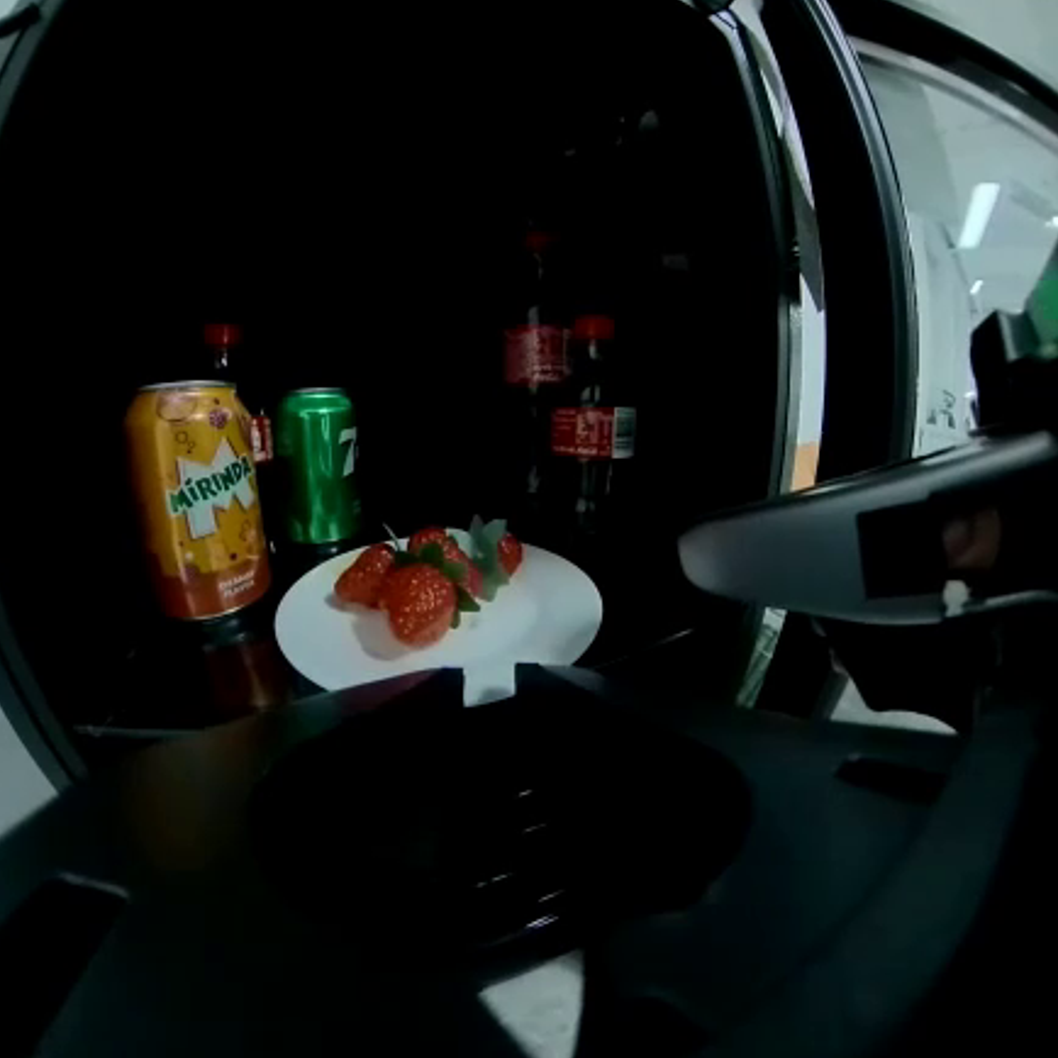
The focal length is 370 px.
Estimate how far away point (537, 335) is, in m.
0.246
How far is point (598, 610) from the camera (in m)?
0.150
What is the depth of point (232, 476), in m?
0.143
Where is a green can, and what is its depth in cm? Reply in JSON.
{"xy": [318, 466], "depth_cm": 22.8}
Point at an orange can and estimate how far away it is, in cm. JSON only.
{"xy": [193, 498], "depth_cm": 12.9}
